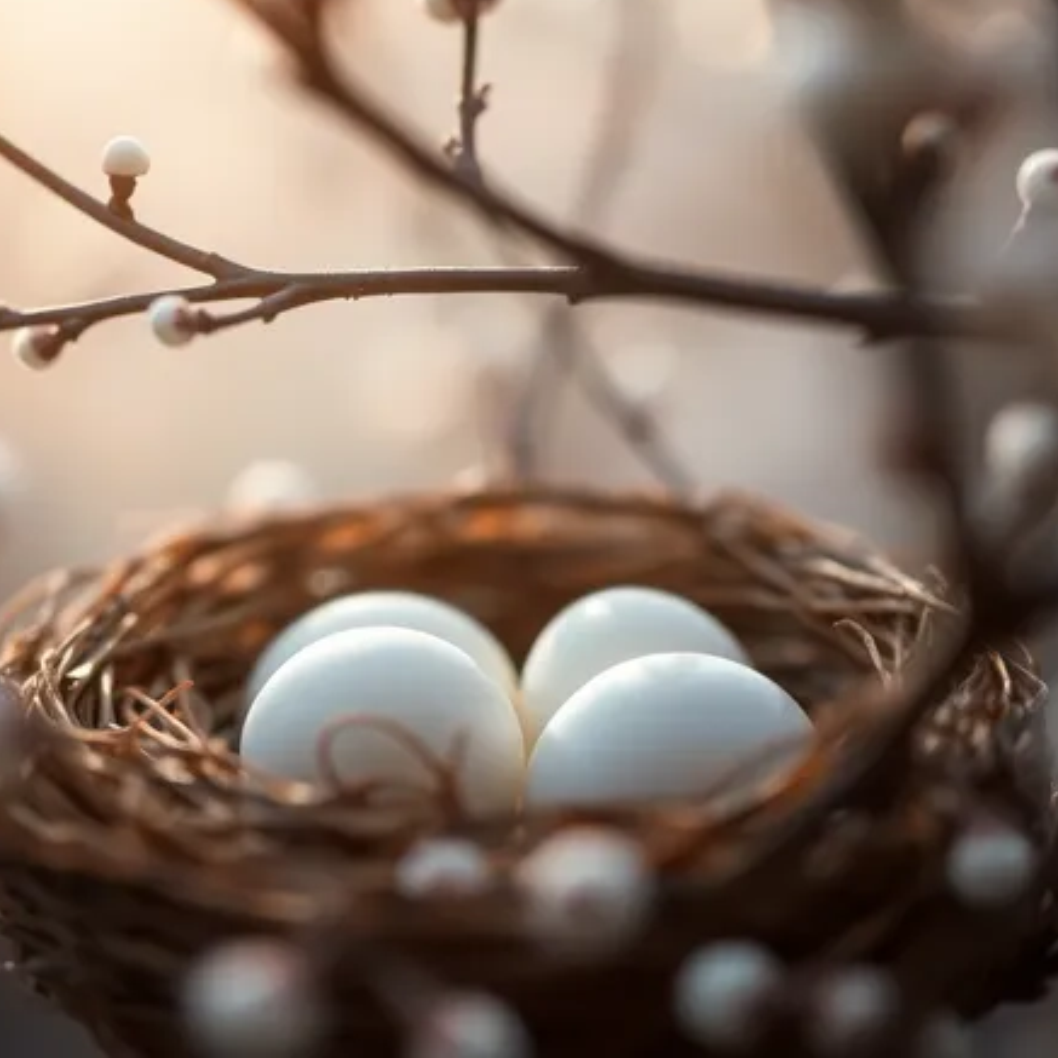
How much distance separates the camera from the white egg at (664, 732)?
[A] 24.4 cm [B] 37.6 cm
[A] 24.4 cm
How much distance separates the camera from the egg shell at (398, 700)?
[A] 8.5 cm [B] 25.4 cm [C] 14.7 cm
[B] 25.4 cm
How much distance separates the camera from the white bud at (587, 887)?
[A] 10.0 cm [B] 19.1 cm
[B] 19.1 cm
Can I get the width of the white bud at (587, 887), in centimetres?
1.1 cm
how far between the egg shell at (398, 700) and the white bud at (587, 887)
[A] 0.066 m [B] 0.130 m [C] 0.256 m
[A] 0.066 m
